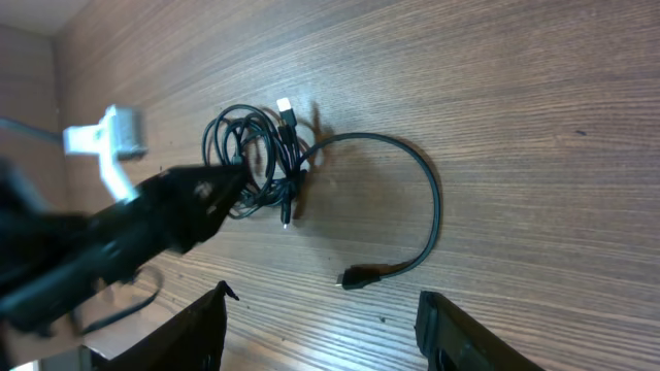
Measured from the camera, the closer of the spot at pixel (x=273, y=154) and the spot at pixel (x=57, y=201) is the spot at pixel (x=273, y=154).
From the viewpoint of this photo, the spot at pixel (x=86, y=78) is twenty-nine inches away.
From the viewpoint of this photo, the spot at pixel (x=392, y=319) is thirteen inches away.
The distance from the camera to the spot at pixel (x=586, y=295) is ten inches.
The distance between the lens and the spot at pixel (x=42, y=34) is thirty-one inches.
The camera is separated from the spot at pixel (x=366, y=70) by thirteen inches.
